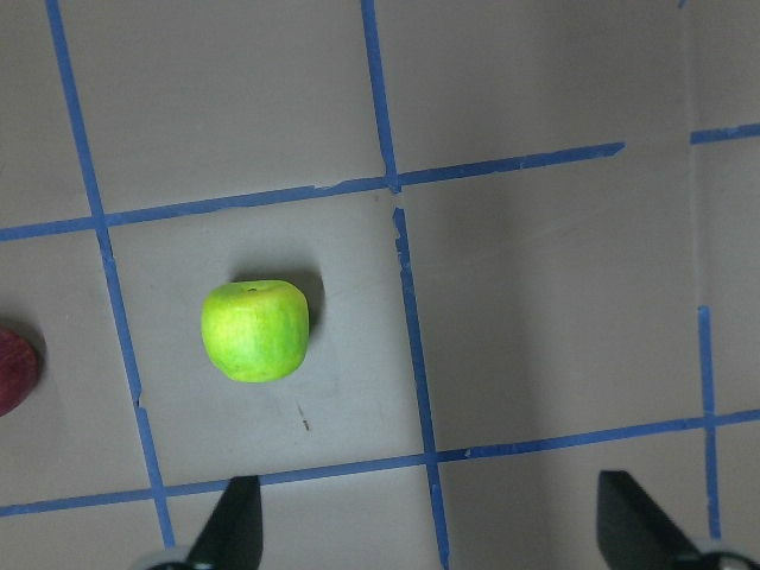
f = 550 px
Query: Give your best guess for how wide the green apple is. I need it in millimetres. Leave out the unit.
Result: 74
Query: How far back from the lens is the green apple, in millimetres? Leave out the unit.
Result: 380
